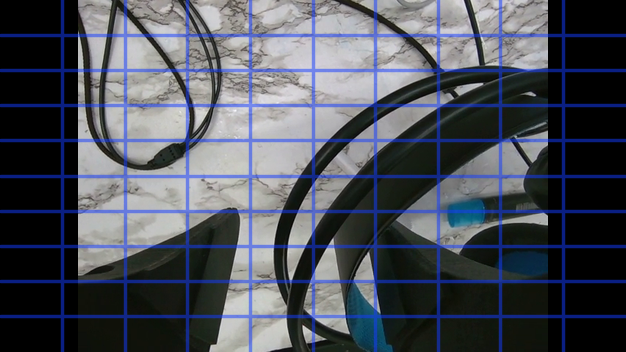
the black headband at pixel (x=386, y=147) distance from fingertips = 8 cm
